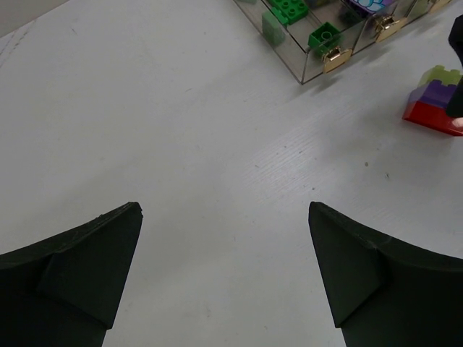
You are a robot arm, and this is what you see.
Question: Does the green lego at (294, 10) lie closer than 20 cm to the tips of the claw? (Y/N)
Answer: N.

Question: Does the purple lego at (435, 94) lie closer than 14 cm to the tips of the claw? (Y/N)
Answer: N.

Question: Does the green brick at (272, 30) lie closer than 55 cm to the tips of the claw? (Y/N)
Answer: Y.

